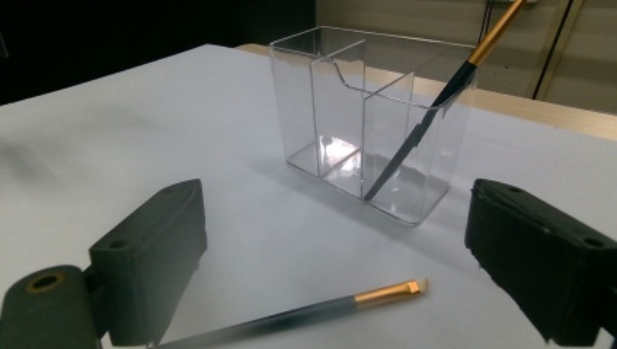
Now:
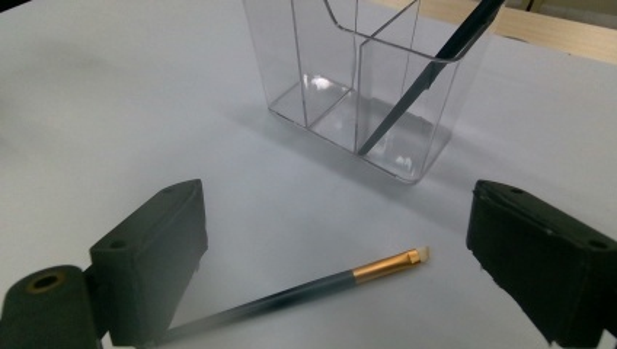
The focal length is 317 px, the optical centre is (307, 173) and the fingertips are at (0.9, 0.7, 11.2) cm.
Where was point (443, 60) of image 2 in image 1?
[435, 107]
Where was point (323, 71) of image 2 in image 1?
[336, 133]
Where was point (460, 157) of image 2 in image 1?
[458, 206]
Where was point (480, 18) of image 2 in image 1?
[461, 80]
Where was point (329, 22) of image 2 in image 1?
[338, 81]
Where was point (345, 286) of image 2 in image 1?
[346, 311]
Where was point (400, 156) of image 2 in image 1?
[402, 201]
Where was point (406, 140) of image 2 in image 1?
[406, 188]
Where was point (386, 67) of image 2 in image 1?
[387, 124]
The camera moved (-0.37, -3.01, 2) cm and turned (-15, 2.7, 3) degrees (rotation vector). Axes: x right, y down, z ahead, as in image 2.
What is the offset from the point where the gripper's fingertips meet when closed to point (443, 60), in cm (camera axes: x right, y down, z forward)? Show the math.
Same point in image 1: (435, 107)
Lens distortion: small
Without the rotation = (435, 107) rotated by (15, -2.7, -3) degrees = (423, 8)
Shift in y = 8 - 60 = -52 px
Pixels from centre = 8 - 173 = -165 px
Depth = (focal length * move down - pixels from centre * move ahead) / shift = (317 * (-3.01) - (-165) * 2) / (-52) = (-954.17 - (-330)) / (-52) = -624.17 / (-52) = 12.0 cm
Right of the camera = (x - centre x) * depth / focal length = (443 - 307) * 12.0 / 317 = 5.1 cm
Down from the camera = (y - centre y) * depth / focal length = (60 - 173) * 12.0 / 317 = -4.3 cm
Offset = (right, down, depth) - fingertips = (5.1, -4.3, 12.0) - (0.9, 0.7, 11.2) = (4.2, -5.0, 0.8) cm
Between the fingers? no
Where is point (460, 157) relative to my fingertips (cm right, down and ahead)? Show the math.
Same point in image 1: (458, 206)
Lens distortion: small
Without the rotation = (458, 206) rotated by (15, -2.7, -3) degrees = (441, 115)
Shift in y = 115 - 157 = -42 px
Pixels from centre = 115 - 173 = -58 px
Depth = (focal length * move down - pixels from centre * move ahead) / shift = (317 * (-3.01) - (-58) * 2) / (-42) = (-954.17 - (-116)) / (-42) = -838.17 / (-42) = 20.0 cm
Right of the camera = (x - centre x) * depth / focal length = (460 - 307) * 20.0 / 317 = 9.7 cm
Down from the camera = (y - centre y) * depth / focal length = (157 - 173) * 20.0 / 317 = -1.0 cm
Offset = (right, down, depth) - fingertips = (9.7, -1.0, 20.0) - (0.9, 0.7, 11.2) = (8.8, -1.7, 8.8) cm
Between the fingers? no
